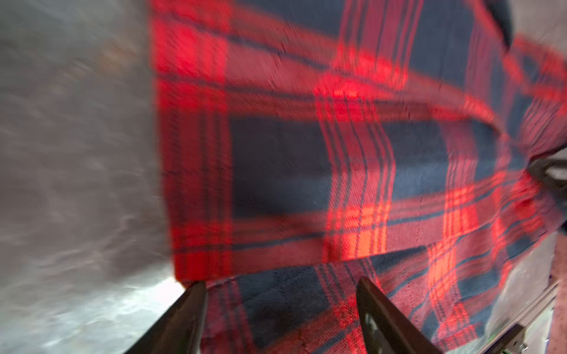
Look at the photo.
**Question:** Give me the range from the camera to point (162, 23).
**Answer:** Roughly 9.6 cm

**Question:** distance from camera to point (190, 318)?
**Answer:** Roughly 7.8 cm

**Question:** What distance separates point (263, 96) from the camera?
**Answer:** Roughly 10.9 cm

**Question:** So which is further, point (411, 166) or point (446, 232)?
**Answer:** Point (446, 232)

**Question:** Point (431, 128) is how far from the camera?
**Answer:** Roughly 14.8 cm

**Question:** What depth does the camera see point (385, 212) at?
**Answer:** Roughly 14.2 cm

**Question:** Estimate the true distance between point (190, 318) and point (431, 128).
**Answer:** Roughly 18.4 cm

